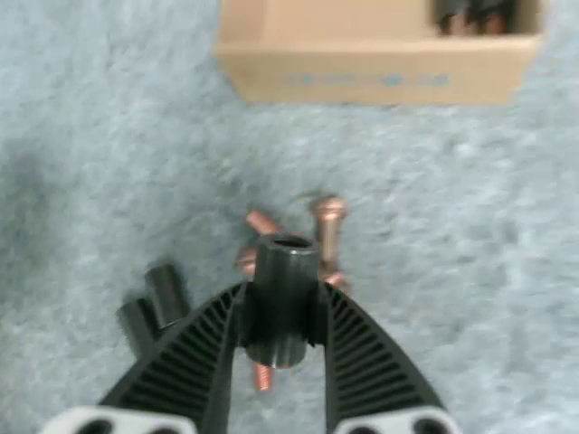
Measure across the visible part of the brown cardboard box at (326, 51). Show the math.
Real size: about 14.6 cm
Edges: (214, 51), (535, 51)
Apparent size = 535 - 214 = 321 px
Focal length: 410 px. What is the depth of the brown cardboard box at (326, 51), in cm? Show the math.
Distance = focal length * real size / apparent size = 410 * 14.6 / 321 = 18.6 cm
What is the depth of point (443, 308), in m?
0.201
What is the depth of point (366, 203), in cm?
22.3
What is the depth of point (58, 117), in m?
0.297
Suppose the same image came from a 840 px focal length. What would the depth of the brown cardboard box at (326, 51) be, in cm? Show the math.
Distance = focal length * real size / apparent size = 840 * 14.6 / 321 = 38.2 cm
